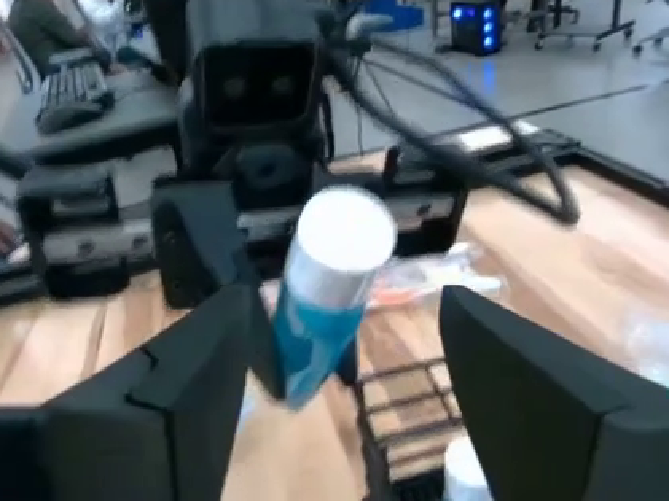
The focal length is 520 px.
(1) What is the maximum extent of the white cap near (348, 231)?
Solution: 0.030 m
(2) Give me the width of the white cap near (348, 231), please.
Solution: 0.021 m
